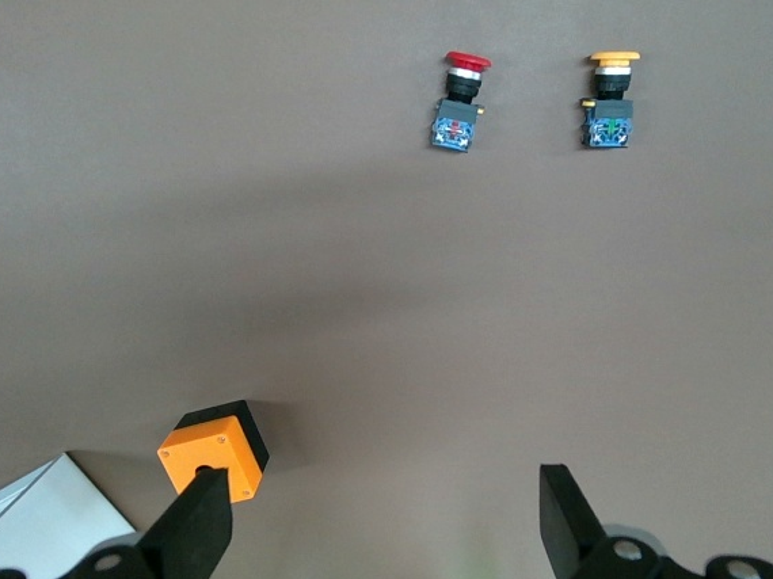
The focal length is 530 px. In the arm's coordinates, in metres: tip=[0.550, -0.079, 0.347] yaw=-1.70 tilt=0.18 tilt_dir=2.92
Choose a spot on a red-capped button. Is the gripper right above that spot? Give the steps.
Red-capped button: pixel (468, 61)
Spot straight below the gripper: (409, 238)
Error right in the image ≈ 0.051 m
Error up in the image ≈ 0.152 m
Image right, in the arm's axes = (cos(yaw), sin(yaw)) = (cos(-1.70), sin(-1.70)) = (-0.129, -0.992)
Image up, in the arm's axes = (-sin(yaw), cos(yaw)) = (0.992, -0.129)
Move = error right × image right + error up × image up = 0.051 × (-0.129, -0.992) + 0.152 × (0.992, -0.129) = (0.144, -0.070) m
Goal = tip + move = (0.550, -0.079) + (0.144, -0.070) = (0.694, -0.149) m
Distance to move = √(0.144² + (-0.070)²) = 0.160 m
Lined up (within 0.02 m)? 0.160 ≥ 0.02, so no
